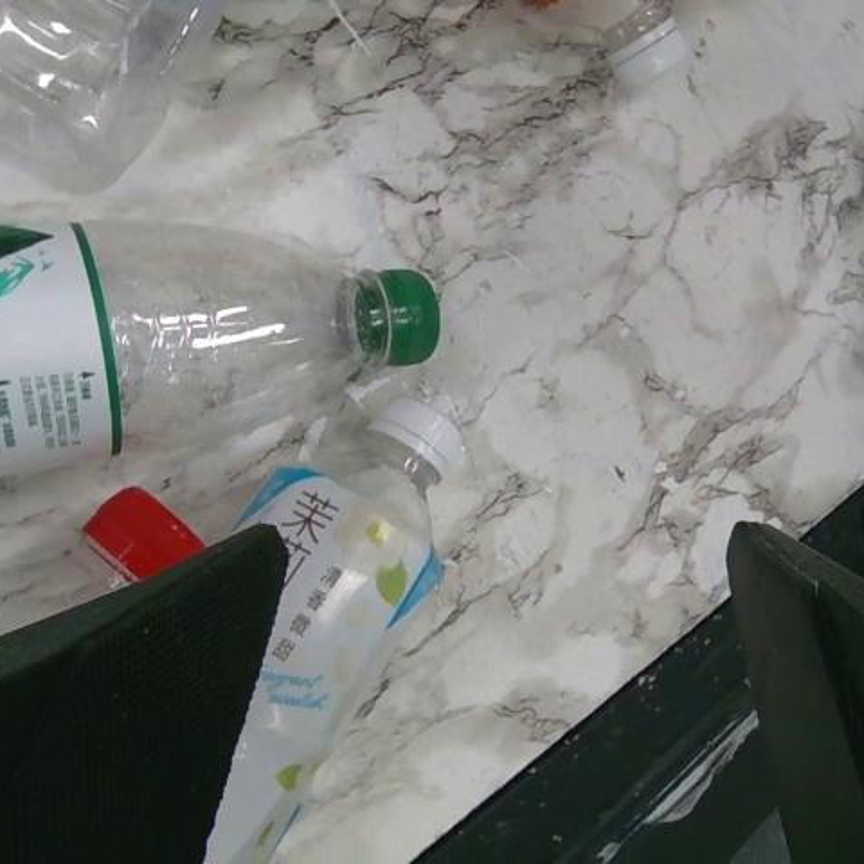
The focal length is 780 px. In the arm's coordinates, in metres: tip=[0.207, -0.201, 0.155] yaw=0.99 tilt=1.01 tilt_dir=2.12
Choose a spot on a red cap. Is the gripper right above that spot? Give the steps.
Red cap: pixel (139, 535)
Going straight down, the gripper lands at: (329, 503)
Offset right in the image ≈ -0.049 m
Offset up in the image ≈ -0.007 m
Image right, in the arm's axes = (cos(yaw), sin(yaw)) = (cos(0.99), sin(0.99)) = (0.549, 0.836)
Image up, in the arm's axes = (-sin(yaw), cos(yaw)) = (-0.836, 0.549)
Move = offset right × image right + offset up × image up = -0.049 × (0.549, 0.836) + (-0.007) × (-0.836, 0.549) = (-0.021, -0.045) m
Goal = tip + move = (0.207, -0.201) + (-0.021, -0.045) = (0.186, -0.246) m
Distance to move = √((-0.021)² + (-0.045)²) = 0.050 m
Lined up (within 0.02 m)? 0.050 ≥ 0.02, so no
